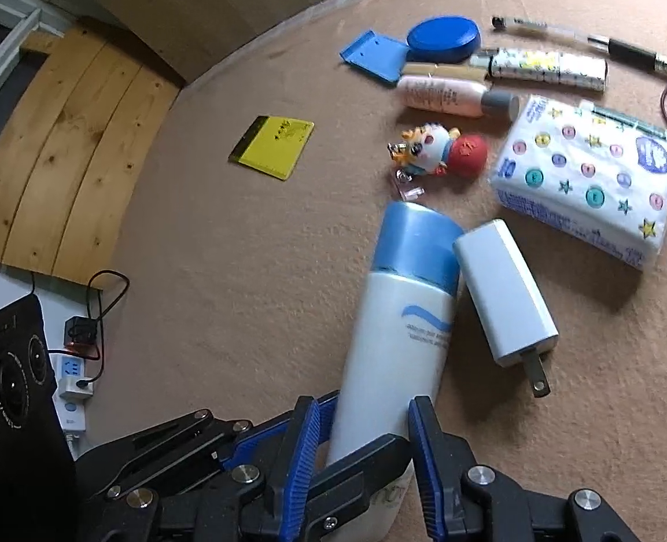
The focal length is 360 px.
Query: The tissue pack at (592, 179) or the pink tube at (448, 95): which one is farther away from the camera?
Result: the pink tube
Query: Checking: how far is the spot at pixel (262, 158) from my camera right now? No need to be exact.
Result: 279 mm
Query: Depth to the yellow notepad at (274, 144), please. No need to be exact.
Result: 276 mm
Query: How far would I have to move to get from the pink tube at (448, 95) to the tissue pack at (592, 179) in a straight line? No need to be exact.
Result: 96 mm
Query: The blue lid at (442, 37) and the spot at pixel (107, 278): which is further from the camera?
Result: the spot at pixel (107, 278)
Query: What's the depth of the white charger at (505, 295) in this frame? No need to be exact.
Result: 109 mm
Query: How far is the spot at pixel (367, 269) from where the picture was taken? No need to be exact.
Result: 187 mm
